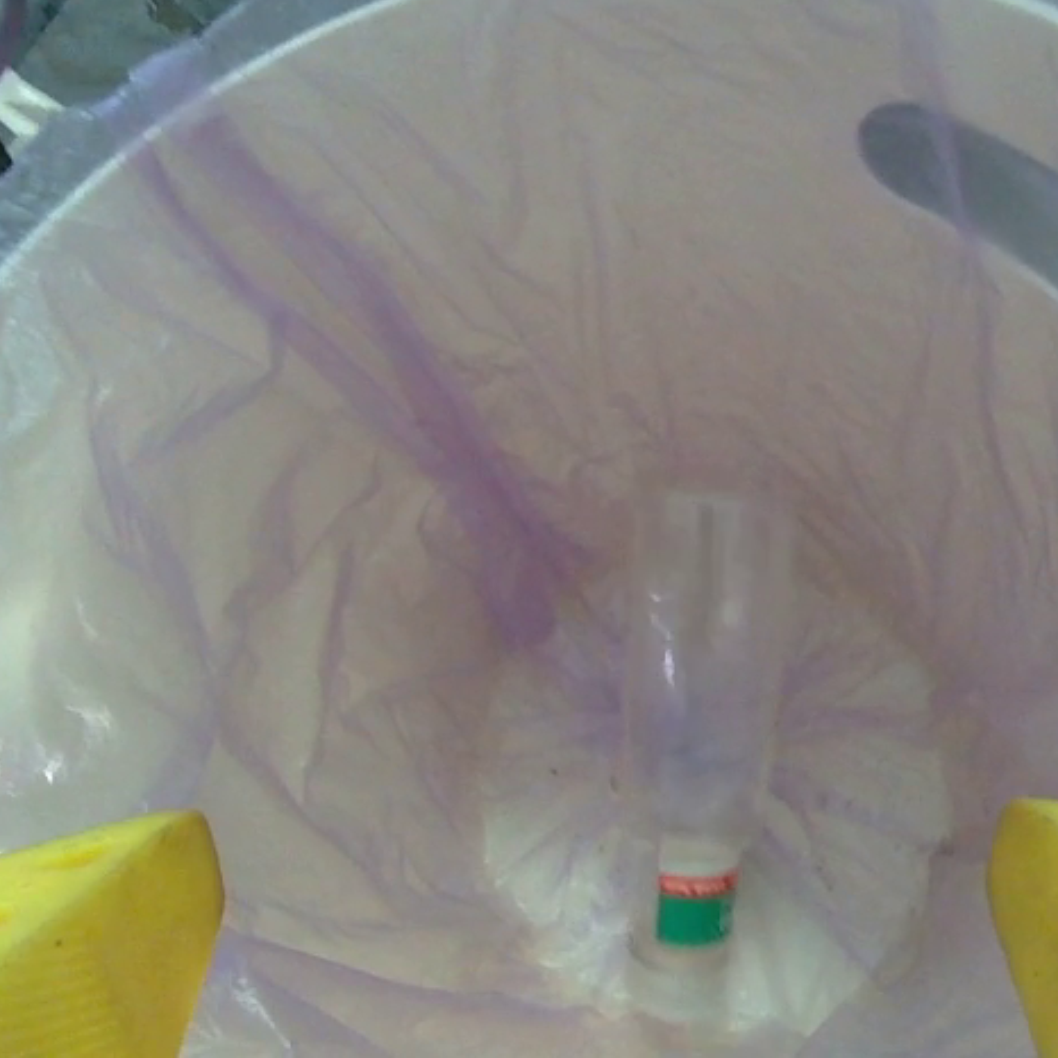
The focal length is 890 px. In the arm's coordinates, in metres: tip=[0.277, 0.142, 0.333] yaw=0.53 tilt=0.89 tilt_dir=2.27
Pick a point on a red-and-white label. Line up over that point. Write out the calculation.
Red-and-white label: pixel (720, 886)
Going straight down, the gripper lands at: (764, 898)
Offset right in the image ≈ -0.017 m
Offset up in the image ≈ 0.004 m
Image right, in the arm's axes = (cos(yaw), sin(yaw)) = (cos(0.53), sin(0.53)) = (0.863, 0.506)
Image up, in the arm's axes = (-sin(yaw), cos(yaw)) = (-0.506, 0.863)
Move = offset right * image right + offset up * image up = -0.017 * (0.863, 0.506) + 0.004 * (-0.506, 0.863) = (-0.017, -0.005) m
Target = tip + move = (0.277, 0.142) + (-0.017, -0.005) = (0.260, 0.137) m
Distance to move = sqrt((-0.017)^2 + (-0.005)^2) = 0.018 m
Already lined up (within 0.02 m)? 0.018 < 0.02, so yes
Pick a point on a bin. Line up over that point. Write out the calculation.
Bin: pixel (332, 332)
Going straight down, the gripper lands at: (764, 898)
Offset right in the image ≈ -0.088 m
Offset up in the image ≈ 0.137 m
Image right, in the arm's axes = (cos(yaw), sin(yaw)) = (cos(0.53), sin(0.53)) = (0.863, 0.506)
Image up, in the arm's axes = (-sin(yaw), cos(yaw)) = (-0.506, 0.863)
Move = offset right * image right + offset up * image up = -0.088 * (0.863, 0.506) + 0.137 * (-0.506, 0.863) = (-0.145, 0.074) m
Target = tip + move = (0.277, 0.142) + (-0.145, 0.074) = (0.132, 0.216) m
Distance to move = sqrt((-0.145)^2 + 0.074^2) = 0.163 m
Already lined up (within 0.02 m)? 0.163 >= 0.02, so no
